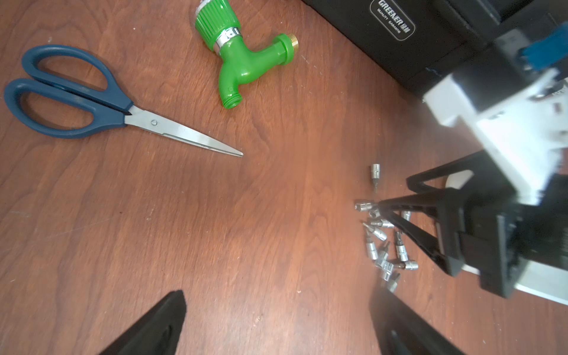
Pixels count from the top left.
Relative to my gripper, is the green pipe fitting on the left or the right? Left
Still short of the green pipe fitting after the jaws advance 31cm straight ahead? No
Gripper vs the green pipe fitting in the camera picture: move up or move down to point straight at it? Up
